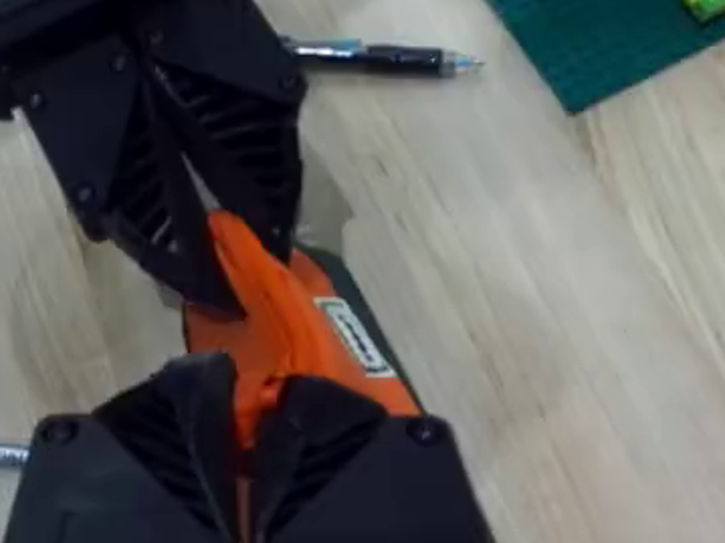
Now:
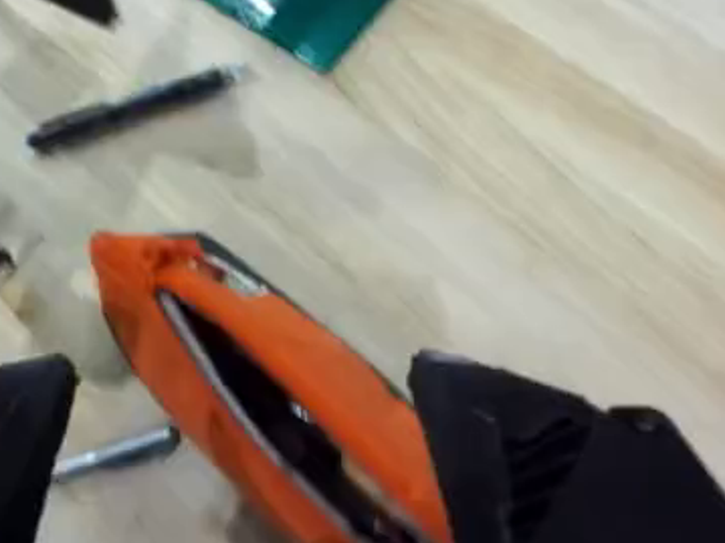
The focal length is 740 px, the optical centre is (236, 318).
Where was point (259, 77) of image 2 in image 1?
[488, 84]
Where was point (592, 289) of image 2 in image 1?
out of view
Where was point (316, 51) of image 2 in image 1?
[572, 81]
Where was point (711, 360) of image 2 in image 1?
out of view
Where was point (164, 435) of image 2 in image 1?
hidden
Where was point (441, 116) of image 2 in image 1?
[701, 226]
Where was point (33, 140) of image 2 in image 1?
hidden
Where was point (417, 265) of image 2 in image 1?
[592, 401]
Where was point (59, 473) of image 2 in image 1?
hidden
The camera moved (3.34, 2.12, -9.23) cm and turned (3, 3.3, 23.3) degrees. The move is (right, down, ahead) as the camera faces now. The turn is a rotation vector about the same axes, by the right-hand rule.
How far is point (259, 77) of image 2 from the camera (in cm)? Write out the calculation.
In image 1: (488, 84)
Lens distortion: small
With the camera's turn undone = (488, 84) rotated by (-3, -3.3, -23.3) degrees = (337, 59)
Parallax in x = 337 - 259 = 78 px
Pixels from centre = 337 - 236 = 101 px
Depth = (focal length * move right - pixels from centre * move ahead) / parallax = (740 * 3.34 - 101 * (-9.23)) / 78 = (2471.6 - (-932.23)) / 78 = 3403.83 / 78 = 43.6 cm
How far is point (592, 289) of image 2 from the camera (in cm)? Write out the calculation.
In image 1: out of view, so can't triangulate
Estimated depth ≈ 36.8 cm
